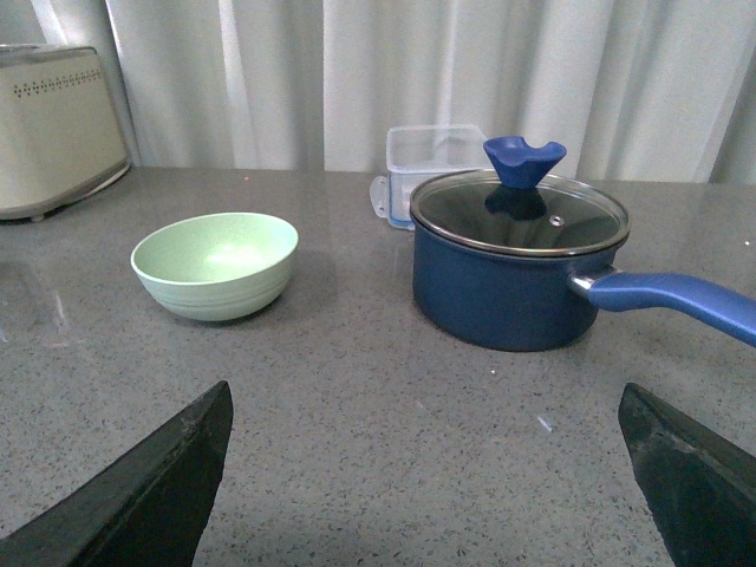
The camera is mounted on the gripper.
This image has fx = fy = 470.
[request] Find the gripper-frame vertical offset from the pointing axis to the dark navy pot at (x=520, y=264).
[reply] 69 millimeters down
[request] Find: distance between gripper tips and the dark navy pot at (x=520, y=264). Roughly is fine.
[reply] 224 millimeters
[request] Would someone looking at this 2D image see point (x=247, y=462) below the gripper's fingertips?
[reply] yes
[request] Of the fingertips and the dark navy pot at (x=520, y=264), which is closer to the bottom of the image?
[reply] the fingertips
